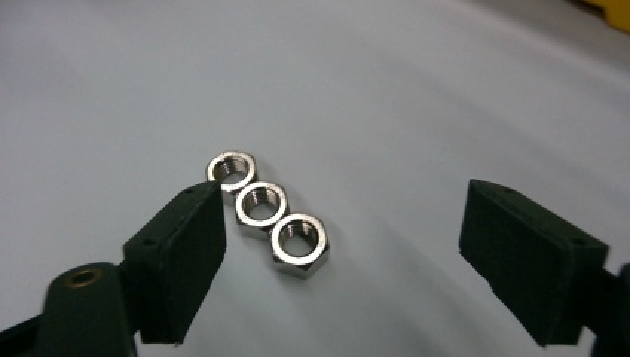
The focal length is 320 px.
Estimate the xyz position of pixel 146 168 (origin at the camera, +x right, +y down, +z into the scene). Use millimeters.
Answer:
(-77, -4, 148)

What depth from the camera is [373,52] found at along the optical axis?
19.3 centimetres

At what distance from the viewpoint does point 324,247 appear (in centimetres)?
11.8

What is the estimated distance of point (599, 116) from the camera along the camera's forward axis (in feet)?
0.531

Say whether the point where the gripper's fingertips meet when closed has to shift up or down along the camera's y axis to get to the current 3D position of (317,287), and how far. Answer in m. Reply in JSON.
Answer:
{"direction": "down", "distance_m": 0.033}

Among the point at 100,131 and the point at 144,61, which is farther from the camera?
the point at 144,61

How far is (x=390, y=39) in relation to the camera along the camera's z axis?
0.200 metres

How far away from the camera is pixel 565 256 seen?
61 mm

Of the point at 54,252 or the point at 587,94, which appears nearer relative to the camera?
the point at 54,252

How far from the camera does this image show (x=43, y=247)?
12.7 centimetres

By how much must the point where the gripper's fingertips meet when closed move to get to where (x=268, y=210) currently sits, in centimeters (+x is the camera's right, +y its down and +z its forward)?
(-2.8, 0.7, 2.3)

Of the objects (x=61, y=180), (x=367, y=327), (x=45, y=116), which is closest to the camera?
(x=367, y=327)

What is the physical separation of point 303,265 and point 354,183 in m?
0.045

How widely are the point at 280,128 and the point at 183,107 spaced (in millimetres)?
54

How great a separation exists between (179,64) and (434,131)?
0.486ft

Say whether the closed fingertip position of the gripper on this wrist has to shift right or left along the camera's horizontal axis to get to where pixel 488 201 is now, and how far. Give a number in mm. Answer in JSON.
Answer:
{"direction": "right", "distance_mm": 35}

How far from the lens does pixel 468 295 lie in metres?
0.115

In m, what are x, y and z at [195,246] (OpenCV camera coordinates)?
(-0.027, 0.016, 0.074)

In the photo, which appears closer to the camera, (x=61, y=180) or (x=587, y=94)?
(x=61, y=180)

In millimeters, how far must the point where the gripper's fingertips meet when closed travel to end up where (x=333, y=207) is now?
24

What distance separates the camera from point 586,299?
63 mm

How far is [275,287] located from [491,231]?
74 millimetres

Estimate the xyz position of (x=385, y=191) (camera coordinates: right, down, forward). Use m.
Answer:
(0.031, 0.006, 0.139)

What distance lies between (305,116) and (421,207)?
2.84 inches

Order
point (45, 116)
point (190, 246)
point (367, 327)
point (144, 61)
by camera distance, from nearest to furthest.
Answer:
point (190, 246) < point (367, 327) < point (45, 116) < point (144, 61)

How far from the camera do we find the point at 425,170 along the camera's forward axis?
145 millimetres
